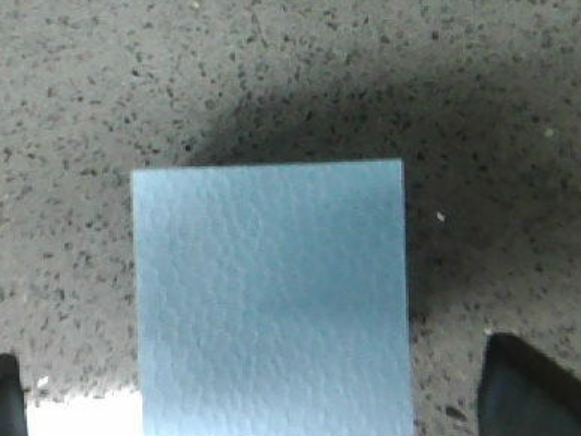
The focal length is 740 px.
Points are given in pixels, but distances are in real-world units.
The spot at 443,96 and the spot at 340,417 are 10.5 cm apart.
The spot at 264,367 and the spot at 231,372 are 0.7 cm apart.
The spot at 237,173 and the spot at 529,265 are 10.5 cm apart.
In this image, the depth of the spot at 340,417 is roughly 16.3 cm.
